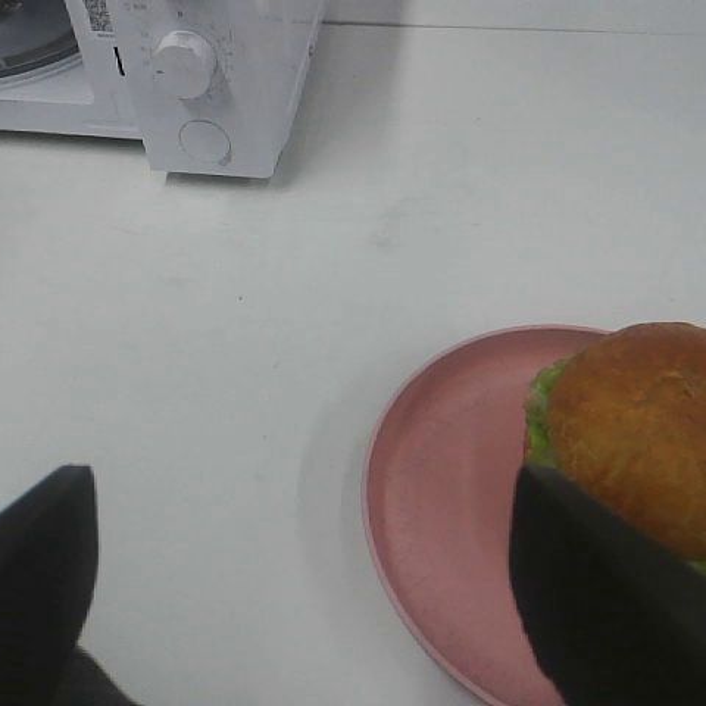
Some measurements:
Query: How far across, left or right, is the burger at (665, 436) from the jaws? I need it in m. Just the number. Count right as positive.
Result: 0.131
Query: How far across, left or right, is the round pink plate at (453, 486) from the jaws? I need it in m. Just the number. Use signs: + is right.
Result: 0.079
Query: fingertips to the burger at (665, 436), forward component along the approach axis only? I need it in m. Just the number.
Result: 0.129
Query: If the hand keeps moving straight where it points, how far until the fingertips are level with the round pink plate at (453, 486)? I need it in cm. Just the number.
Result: 21.7
